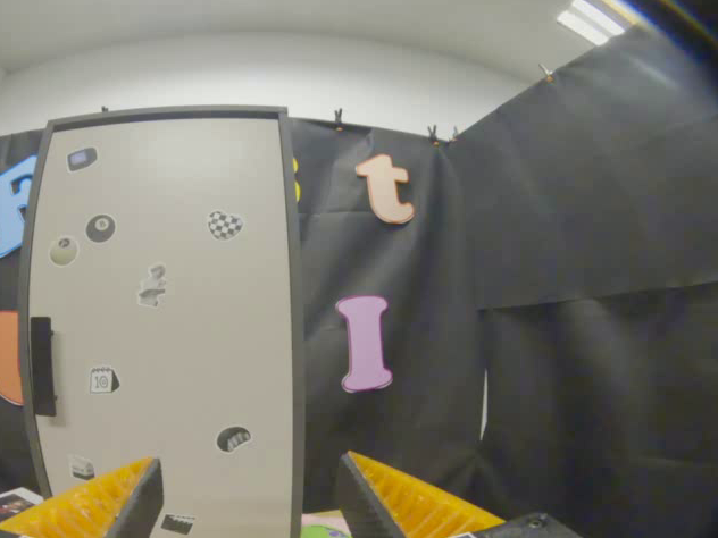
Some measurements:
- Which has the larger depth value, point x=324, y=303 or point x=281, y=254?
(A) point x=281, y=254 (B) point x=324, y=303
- B
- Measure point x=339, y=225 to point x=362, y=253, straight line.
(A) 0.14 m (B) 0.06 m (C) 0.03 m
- A
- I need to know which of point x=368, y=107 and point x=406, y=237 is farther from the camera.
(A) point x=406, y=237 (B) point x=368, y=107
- B
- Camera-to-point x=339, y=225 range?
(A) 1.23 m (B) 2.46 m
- A
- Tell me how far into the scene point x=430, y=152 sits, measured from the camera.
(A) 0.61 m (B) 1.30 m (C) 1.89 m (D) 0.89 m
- B
